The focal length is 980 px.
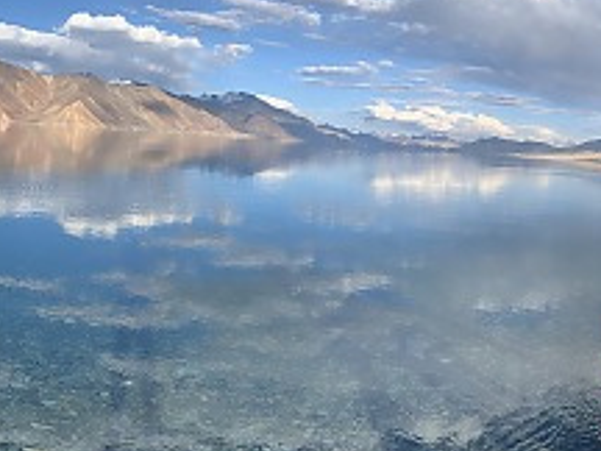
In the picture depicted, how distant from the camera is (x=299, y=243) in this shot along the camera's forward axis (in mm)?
29106

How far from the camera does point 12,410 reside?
11.2 m

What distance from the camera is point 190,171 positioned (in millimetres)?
69150

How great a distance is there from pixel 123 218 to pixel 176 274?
37.0 feet

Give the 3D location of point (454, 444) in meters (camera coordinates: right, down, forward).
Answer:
(1.61, 2.47, 11.98)

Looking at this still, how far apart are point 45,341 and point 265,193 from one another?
3547 cm

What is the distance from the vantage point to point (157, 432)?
36.5ft

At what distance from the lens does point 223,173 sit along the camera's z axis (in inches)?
2671

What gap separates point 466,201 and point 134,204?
1961 centimetres

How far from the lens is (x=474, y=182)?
7520 centimetres

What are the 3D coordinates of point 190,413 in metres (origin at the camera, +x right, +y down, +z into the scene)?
(-1.34, 2.27, 11.96)

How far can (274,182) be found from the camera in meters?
60.2

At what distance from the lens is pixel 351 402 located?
13104 mm

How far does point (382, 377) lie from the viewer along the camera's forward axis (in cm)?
1449

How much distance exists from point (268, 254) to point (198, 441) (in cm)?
1511

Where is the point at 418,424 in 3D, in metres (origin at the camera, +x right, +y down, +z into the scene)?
(1.29, 2.38, 12.54)

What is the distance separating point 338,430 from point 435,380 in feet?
9.91
